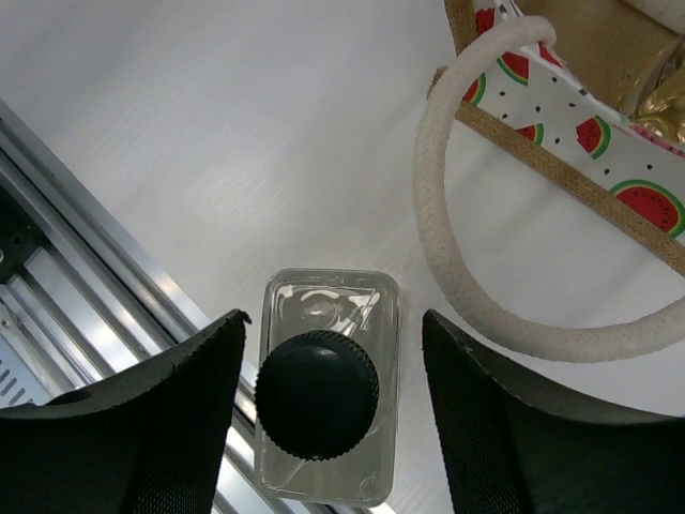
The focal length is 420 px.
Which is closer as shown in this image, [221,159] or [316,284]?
[316,284]

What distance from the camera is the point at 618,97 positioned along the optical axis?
0.282m

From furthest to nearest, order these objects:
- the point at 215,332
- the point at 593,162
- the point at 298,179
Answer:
the point at 298,179
the point at 593,162
the point at 215,332

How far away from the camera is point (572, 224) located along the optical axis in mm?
284

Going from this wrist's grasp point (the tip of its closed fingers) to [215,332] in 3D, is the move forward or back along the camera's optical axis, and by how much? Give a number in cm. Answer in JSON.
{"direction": "back", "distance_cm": 3.1}

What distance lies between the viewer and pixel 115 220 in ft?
1.105

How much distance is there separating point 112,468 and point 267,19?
0.354 meters

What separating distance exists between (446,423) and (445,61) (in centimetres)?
27.7

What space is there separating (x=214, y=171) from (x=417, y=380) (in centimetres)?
21.9

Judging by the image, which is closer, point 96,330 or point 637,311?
point 637,311

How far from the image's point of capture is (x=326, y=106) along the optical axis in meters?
0.320

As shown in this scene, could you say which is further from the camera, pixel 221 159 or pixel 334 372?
pixel 221 159

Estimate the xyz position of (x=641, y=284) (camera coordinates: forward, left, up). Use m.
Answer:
(0.274, -0.198, -0.016)

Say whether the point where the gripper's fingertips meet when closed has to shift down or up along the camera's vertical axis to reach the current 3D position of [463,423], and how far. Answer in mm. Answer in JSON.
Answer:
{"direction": "down", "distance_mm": 19}

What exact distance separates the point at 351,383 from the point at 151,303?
0.267 metres

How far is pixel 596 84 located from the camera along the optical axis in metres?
0.285

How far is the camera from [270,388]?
0.110 metres

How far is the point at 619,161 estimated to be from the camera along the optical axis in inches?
10.12

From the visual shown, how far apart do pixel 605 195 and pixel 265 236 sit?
0.773ft

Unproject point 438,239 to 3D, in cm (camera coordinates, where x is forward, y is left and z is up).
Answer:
(12.7, -2.9, 0.6)

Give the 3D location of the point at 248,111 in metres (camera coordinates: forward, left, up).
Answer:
(0.329, 0.074, 0.117)

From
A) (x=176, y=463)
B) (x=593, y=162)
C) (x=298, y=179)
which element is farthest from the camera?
(x=298, y=179)

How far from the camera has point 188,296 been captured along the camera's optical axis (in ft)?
1.053

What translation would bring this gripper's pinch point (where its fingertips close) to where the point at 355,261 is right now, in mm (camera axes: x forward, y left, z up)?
(156, -13, 19)

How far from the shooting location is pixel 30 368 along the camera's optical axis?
1.090ft

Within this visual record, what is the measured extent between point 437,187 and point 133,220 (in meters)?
0.283

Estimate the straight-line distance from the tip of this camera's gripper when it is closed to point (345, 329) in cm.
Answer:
1.9
